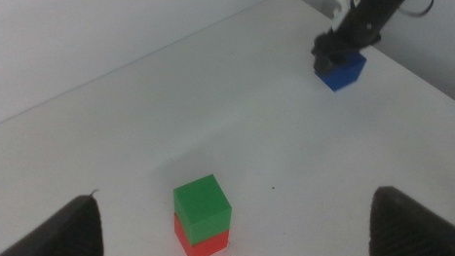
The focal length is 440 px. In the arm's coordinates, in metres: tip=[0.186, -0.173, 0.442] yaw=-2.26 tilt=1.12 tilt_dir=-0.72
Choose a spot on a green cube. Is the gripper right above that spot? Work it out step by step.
Green cube: pixel (203, 206)
Going straight down, the gripper lands: below the picture
Gap right in the picture ≈ -0.009 m
Gap up in the picture ≈ 0.189 m
Picture right, in the arm's axes = (cos(yaw), sin(yaw)) = (cos(-2.26), sin(-2.26)) = (-0.636, -0.772)
Picture up, in the arm's axes = (-sin(yaw), cos(yaw)) = (0.772, -0.636)
Move = gap right * picture right + gap up * picture up = -0.009 * (-0.636, -0.772) + 0.189 * (0.772, -0.636) = (0.152, -0.113) m
Goal = tip + move = (0.186, -0.173) + (0.152, -0.113) = (0.338, -0.286) m
Distance to move = sqrt(0.152^2 + (-0.113)^2) = 0.189 m
Lined up (within 0.02 m)? 0.189 >= 0.02, so no
